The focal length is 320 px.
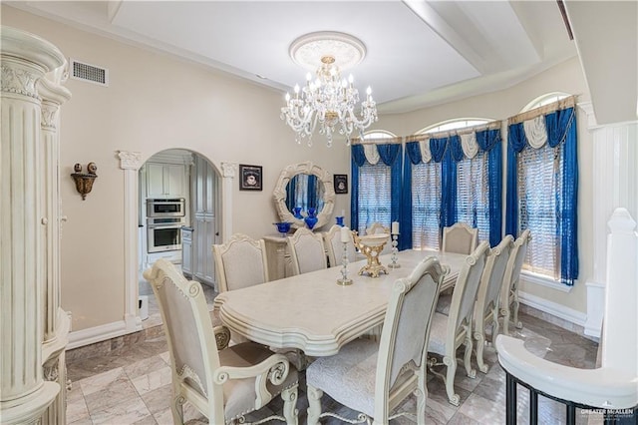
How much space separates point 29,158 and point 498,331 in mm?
3588

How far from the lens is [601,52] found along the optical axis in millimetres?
1257

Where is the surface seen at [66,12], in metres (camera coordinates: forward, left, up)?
(2.71, 2.14, 1.69)

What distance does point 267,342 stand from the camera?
1585 mm

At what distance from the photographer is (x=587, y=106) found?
3.23m

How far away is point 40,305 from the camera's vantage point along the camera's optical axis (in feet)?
3.38

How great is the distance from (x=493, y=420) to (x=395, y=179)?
3891 mm

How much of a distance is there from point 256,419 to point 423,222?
12.9 feet

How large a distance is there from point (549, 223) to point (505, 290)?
138cm

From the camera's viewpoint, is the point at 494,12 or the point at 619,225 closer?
the point at 619,225

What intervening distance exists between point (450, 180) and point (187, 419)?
435 centimetres

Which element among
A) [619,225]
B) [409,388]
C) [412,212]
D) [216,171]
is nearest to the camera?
[619,225]

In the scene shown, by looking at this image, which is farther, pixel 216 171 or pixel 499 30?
pixel 216 171

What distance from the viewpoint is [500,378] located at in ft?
8.04

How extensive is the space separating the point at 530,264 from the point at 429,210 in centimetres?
158

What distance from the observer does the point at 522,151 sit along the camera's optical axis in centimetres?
405

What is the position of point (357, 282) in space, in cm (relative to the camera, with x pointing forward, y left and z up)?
(246, -30, -54)

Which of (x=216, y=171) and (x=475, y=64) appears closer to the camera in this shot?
(x=475, y=64)

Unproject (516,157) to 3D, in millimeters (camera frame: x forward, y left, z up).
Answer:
(4105, -2542, 711)

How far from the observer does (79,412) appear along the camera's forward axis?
2113 mm

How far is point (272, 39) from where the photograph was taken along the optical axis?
2852mm

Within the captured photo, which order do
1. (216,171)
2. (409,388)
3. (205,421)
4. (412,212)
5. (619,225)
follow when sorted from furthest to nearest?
(412,212), (216,171), (205,421), (409,388), (619,225)

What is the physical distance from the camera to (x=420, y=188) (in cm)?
521
